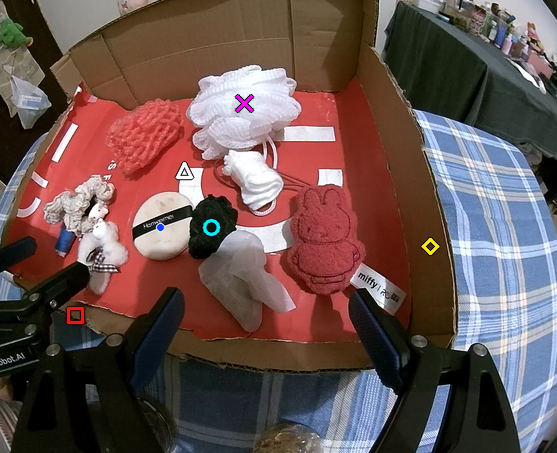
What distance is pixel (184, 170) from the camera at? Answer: about 19.9 cm
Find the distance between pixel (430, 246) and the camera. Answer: about 9.8 cm
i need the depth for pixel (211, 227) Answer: about 14.3 cm
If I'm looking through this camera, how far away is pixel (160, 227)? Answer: about 16.2 cm
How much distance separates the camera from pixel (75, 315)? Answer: about 11.0 cm
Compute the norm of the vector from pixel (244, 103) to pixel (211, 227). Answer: about 9.1 cm
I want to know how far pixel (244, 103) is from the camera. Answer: about 15.3 cm
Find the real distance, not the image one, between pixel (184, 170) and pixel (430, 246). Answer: about 19.6 cm
